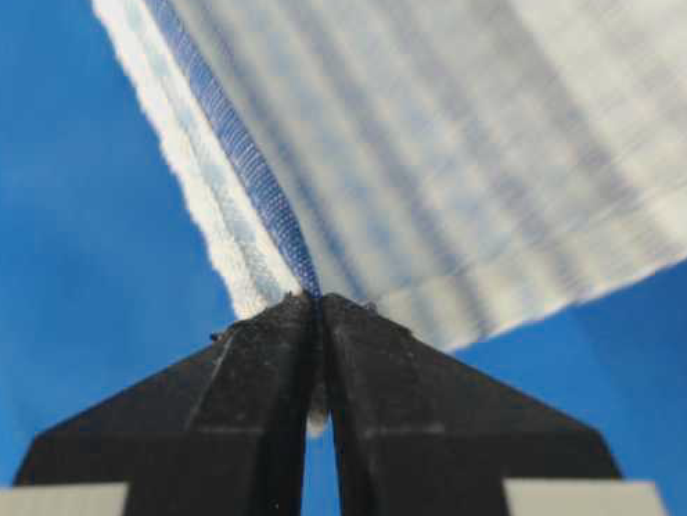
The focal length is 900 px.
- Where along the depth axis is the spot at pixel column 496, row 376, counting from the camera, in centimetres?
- About 23.4 centimetres.
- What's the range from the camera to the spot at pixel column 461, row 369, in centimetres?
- About 11.0 centimetres.
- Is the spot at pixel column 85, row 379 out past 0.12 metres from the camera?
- Yes.
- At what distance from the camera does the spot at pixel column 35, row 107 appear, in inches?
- About 10.9 inches.
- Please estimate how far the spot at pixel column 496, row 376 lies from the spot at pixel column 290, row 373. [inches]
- About 5.3 inches.
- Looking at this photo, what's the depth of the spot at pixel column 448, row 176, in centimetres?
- About 24.4 centimetres.
